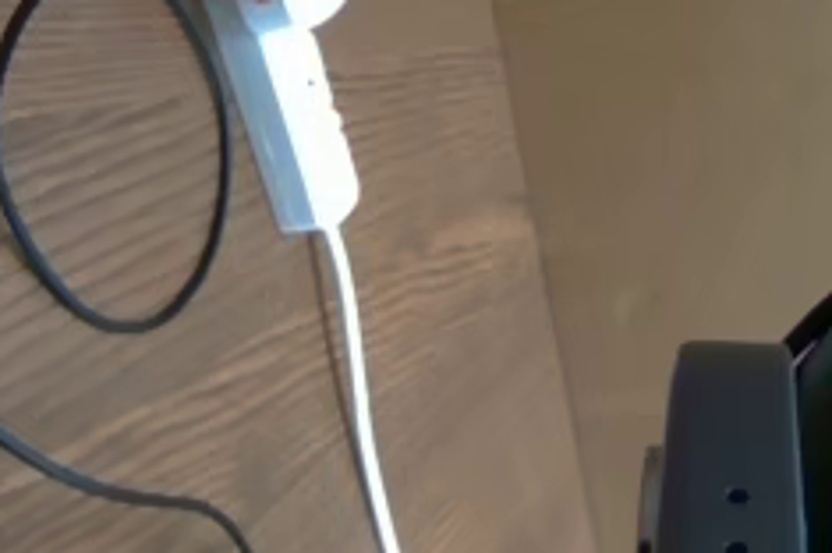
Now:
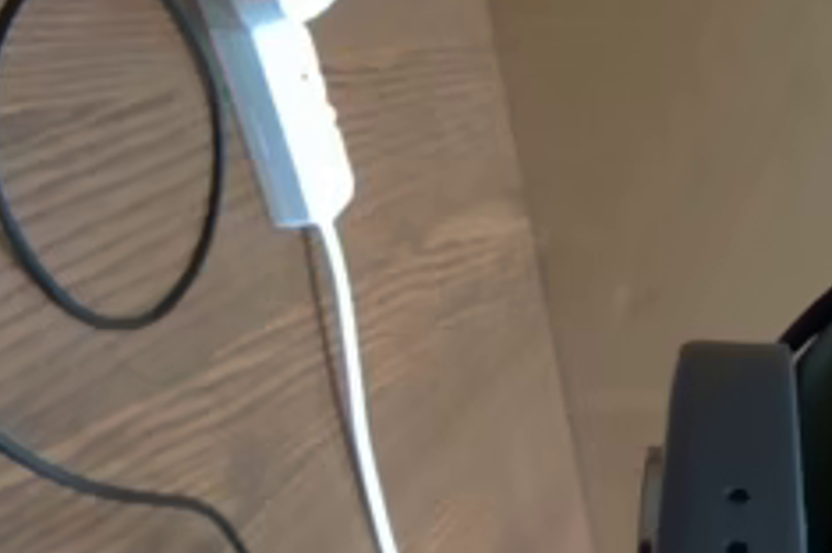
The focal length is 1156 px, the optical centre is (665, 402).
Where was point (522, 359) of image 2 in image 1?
[525, 364]
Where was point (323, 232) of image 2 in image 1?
[329, 236]
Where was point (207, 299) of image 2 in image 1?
[213, 303]
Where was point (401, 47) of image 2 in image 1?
[406, 54]
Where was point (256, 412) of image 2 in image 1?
[262, 416]
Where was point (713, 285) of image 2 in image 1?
[716, 290]
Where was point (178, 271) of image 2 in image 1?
[185, 275]
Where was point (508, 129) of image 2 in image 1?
[511, 135]
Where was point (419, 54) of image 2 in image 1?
[424, 60]
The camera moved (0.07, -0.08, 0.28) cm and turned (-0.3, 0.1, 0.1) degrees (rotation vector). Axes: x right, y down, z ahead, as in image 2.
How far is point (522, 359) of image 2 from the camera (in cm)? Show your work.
In image 1: (525, 364)
Lens distortion: small
Without the rotation = (525, 364) rotated by (0.3, -0.1, -0.1) degrees = (523, 358)
Shift in x = 523 − 522 = 1 px, too small to triangulate
Depth ≈ 96.8 cm
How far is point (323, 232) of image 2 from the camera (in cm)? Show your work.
In image 1: (329, 236)
Lens distortion: small
Without the rotation = (329, 236) rotated by (0.3, -0.1, -0.1) degrees = (326, 230)
Shift in x = 326 − 323 = 3 px, too small to triangulate
Depth ≈ 62.5 cm
